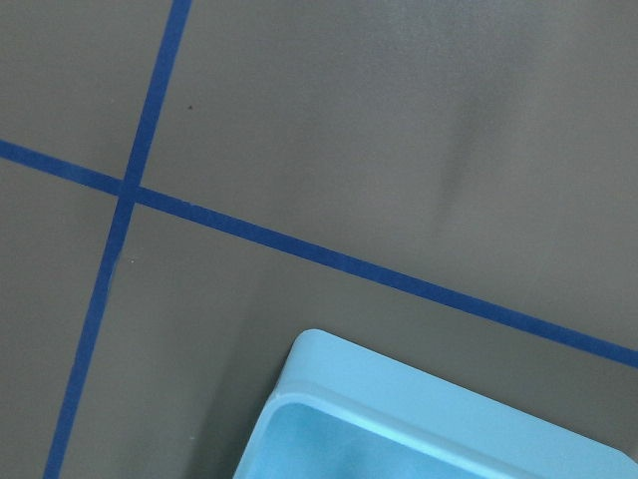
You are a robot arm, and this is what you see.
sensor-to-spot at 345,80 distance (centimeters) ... 27
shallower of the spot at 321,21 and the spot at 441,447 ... spot at 441,447
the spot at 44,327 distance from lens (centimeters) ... 30
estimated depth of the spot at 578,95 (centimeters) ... 27
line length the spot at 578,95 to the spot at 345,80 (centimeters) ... 14
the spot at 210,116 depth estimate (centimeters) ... 28
